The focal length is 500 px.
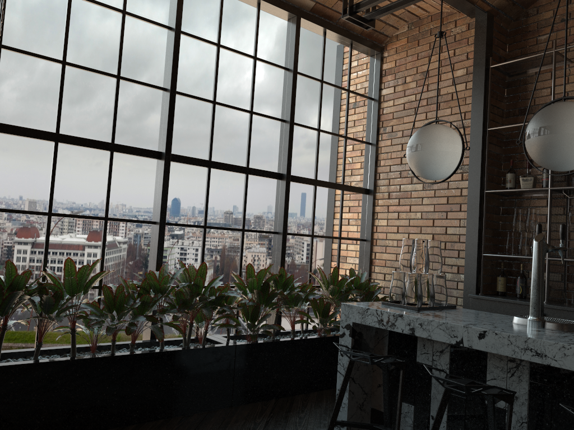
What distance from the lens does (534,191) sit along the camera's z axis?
4342 mm

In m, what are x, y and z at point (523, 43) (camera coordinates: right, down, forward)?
(2.24, -1.62, 4.71)

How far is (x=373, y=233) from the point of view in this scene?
213 inches

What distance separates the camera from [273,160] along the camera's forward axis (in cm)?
467

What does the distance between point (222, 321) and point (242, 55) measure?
7.77 ft

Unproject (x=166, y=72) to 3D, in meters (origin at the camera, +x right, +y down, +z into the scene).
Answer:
(-0.97, -1.15, 4.00)

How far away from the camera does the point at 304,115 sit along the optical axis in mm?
4921

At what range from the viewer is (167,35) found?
4.01m

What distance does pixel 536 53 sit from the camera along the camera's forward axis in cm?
462

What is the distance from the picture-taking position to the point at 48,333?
344cm

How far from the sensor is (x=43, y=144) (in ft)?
11.2

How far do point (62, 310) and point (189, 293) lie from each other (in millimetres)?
845

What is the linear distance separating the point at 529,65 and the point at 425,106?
3.26 feet

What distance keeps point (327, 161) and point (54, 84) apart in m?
2.64

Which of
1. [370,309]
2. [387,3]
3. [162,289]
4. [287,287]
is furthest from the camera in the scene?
[387,3]

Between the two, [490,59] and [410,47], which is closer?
[490,59]

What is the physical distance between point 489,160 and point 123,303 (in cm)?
342

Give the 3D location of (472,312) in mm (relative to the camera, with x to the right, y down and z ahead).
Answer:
(1099, 580, 2948)

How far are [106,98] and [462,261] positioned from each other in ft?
10.9

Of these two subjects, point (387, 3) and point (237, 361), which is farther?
point (387, 3)

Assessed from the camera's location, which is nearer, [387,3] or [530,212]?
[530,212]

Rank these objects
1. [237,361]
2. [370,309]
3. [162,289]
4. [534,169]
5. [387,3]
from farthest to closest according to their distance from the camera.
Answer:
[387,3] > [534,169] > [237,361] > [162,289] > [370,309]

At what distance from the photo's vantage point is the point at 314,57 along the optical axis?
197 inches
